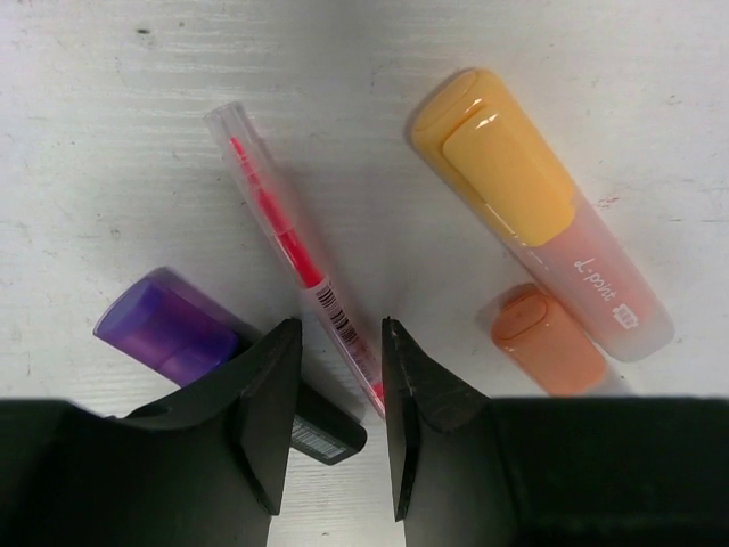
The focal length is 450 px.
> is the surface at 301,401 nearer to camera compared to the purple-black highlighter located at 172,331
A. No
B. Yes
A. No
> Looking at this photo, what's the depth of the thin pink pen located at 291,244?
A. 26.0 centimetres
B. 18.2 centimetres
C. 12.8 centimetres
C. 12.8 centimetres
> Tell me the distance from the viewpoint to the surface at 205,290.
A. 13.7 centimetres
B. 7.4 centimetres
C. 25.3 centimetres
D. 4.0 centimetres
A. 13.7 centimetres
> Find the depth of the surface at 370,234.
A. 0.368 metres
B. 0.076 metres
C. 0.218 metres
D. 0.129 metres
D. 0.129 metres
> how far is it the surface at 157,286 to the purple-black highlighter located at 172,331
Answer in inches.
0.5 inches
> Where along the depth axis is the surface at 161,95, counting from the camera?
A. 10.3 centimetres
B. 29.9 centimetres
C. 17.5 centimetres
A. 10.3 centimetres
